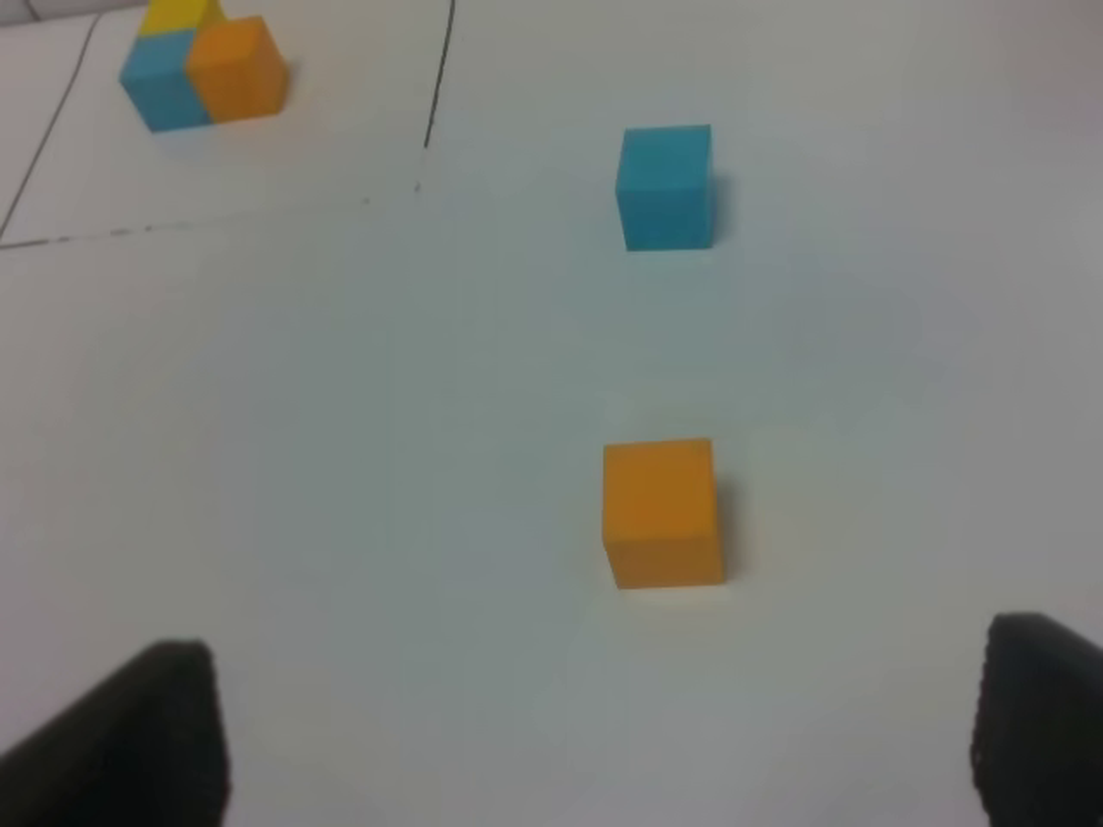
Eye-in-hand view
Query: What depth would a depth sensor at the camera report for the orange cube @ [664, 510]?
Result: ~362 mm
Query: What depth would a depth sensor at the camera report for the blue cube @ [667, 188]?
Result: ~455 mm
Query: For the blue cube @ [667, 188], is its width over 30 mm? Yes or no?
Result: yes
